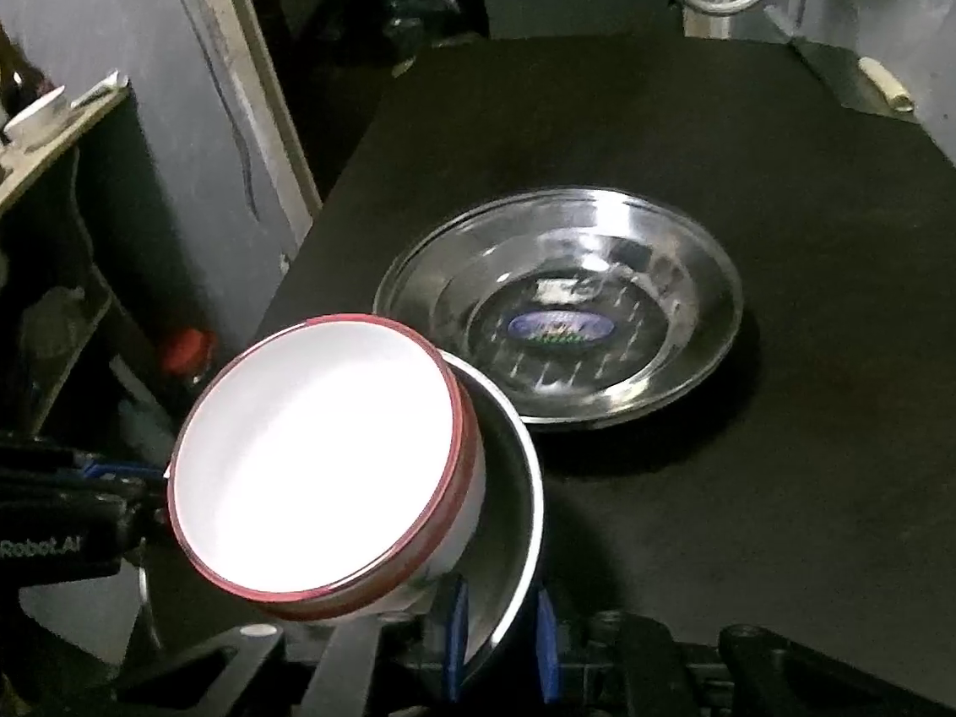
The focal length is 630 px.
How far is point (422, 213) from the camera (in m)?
0.386
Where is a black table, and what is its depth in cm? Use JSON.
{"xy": [871, 393], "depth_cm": 25.3}
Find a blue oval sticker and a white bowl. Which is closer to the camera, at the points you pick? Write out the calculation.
Blue oval sticker: at (557, 328), depth: about 28.9 cm
White bowl: at (322, 458), depth: about 15.9 cm
Comparison: 15.9 < 28.9
Closer: white bowl
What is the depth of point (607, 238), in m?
0.309
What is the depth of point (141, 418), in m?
1.189
